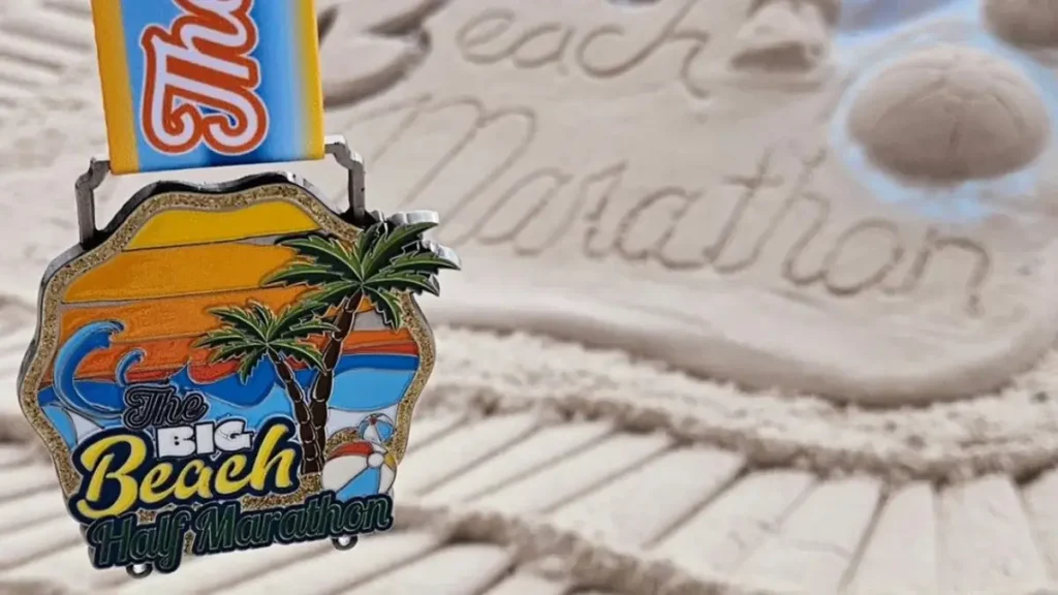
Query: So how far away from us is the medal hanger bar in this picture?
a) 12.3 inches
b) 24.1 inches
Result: a
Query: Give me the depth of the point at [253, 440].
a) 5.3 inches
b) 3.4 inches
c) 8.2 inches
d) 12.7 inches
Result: d
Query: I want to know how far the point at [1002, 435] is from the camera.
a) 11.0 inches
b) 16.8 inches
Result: b
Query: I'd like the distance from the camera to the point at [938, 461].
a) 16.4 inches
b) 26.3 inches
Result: a
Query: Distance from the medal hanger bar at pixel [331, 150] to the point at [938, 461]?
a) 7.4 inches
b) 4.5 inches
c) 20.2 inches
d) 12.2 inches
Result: a
